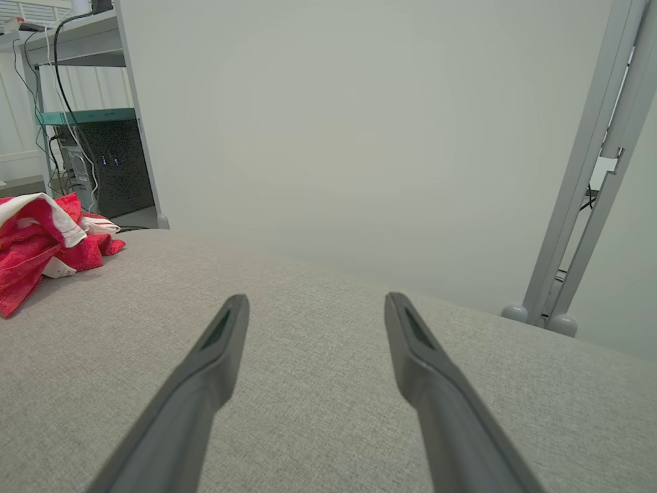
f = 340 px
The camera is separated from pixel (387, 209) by 62.4 cm.
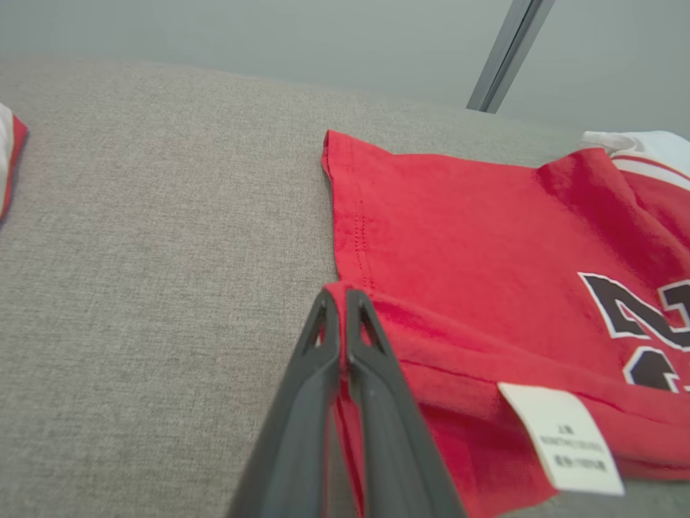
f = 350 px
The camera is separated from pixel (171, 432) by 12.6 cm.
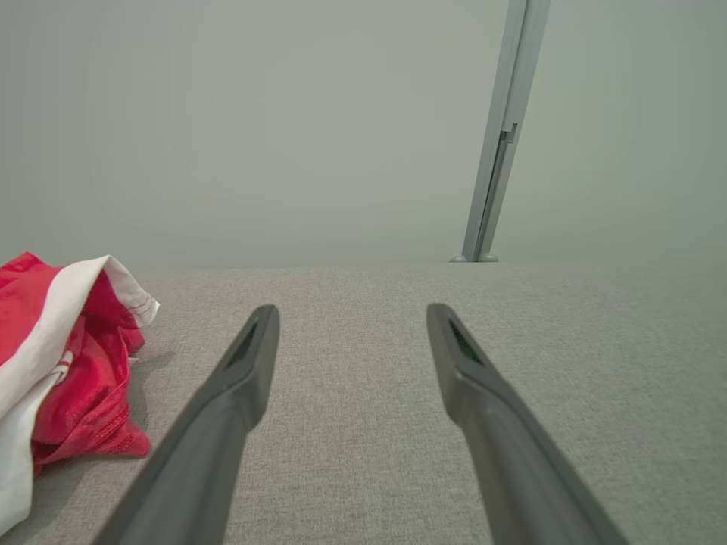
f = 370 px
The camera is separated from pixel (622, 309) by 37.4 cm.
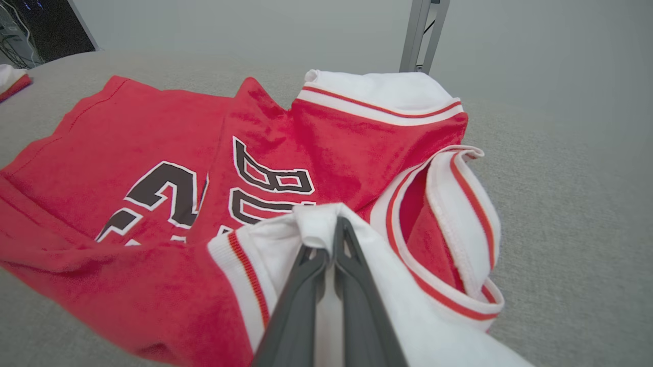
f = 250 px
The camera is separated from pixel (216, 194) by 15.0 cm.
